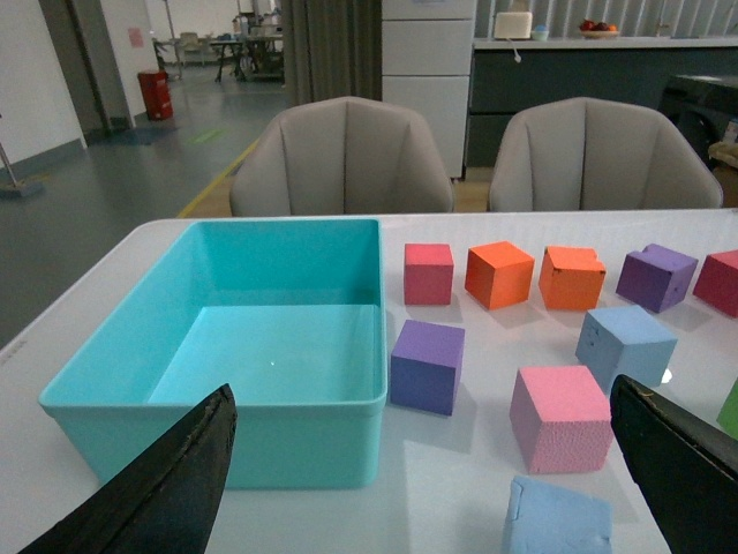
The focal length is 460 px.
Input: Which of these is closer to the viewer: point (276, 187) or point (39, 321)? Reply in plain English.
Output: That would be point (39, 321).
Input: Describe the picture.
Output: A gripper's two dark fingers reach over a white table holding an empty teal bin and scattered colored cubes, with two light chairs and a kitchen-like area behind.
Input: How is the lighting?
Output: Bright and even, indoors
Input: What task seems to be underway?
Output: Putting blocks into a bin
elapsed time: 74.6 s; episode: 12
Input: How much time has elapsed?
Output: 74.6 s
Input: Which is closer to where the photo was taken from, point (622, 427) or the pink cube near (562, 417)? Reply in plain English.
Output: That would be point (622, 427).
